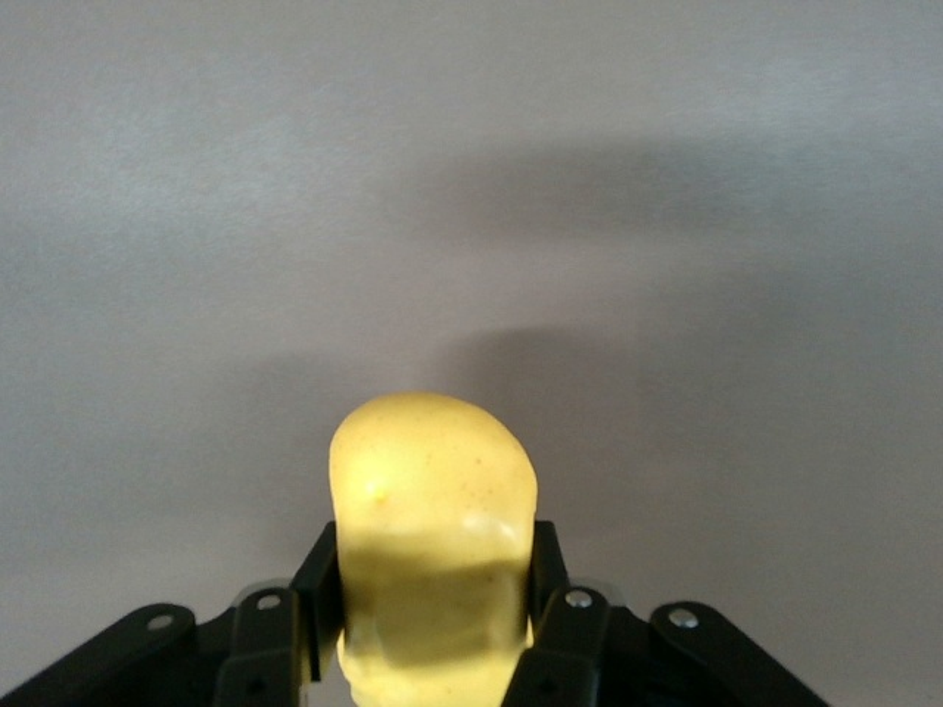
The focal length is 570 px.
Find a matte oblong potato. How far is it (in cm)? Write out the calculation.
Pixel: (433, 482)
Edge pixels: (339, 549), (531, 549)
Span in the image = 531 - 339 = 192 px
Physical span ≈ 4.5 cm
Distance = focal length · physical span / span in the image = 570 · 4.5 / 192 = 13.4 cm
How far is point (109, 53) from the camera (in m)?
0.192
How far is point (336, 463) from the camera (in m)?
0.136
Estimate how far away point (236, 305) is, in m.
0.216
